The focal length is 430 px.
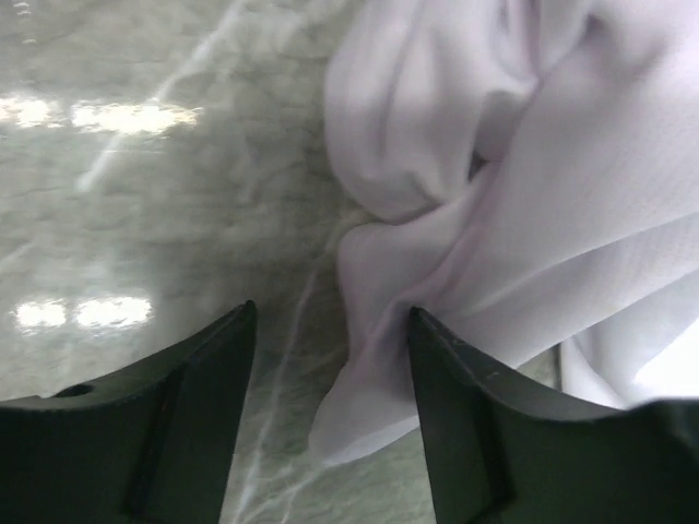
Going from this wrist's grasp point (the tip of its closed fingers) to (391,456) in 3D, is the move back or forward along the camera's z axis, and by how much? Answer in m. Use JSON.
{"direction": "forward", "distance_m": 0.037}

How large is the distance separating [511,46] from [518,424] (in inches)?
4.09

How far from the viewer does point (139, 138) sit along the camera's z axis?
13.0cm

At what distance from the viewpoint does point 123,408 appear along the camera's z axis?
0.07 meters

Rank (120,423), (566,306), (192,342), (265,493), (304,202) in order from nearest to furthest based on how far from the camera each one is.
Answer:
(120,423) → (192,342) → (566,306) → (304,202) → (265,493)

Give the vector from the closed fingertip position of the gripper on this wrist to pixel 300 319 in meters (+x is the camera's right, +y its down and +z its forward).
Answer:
(-0.012, 0.003, 0.009)

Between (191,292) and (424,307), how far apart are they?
0.08 m

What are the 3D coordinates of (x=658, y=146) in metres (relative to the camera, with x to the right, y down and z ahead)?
(0.071, -0.027, 0.097)

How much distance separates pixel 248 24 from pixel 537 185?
9.8cm

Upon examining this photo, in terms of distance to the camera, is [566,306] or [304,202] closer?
[566,306]

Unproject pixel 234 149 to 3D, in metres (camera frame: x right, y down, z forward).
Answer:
(-0.037, -0.037, 0.138)

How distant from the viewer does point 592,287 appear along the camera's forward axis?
4.79 inches

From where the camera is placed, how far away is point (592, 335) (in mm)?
169

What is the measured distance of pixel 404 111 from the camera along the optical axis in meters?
0.12

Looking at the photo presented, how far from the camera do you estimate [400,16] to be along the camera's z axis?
13.0 cm

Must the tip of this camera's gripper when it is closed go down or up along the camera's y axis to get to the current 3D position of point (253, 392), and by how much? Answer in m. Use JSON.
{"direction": "down", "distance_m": 0.030}

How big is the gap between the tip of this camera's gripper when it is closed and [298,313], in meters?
0.01

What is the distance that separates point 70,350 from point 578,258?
160 millimetres

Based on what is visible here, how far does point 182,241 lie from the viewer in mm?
140

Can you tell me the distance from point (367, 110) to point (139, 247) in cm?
8.5

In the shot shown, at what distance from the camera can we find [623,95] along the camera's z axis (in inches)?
3.91

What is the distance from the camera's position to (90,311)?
138mm

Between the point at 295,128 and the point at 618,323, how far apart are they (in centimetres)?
13.5

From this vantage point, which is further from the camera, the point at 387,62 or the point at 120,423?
the point at 387,62

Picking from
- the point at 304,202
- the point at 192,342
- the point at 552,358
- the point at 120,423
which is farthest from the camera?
the point at 552,358

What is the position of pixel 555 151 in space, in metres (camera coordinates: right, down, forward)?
(0.053, -0.029, 0.109)

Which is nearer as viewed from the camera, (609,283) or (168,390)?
(168,390)
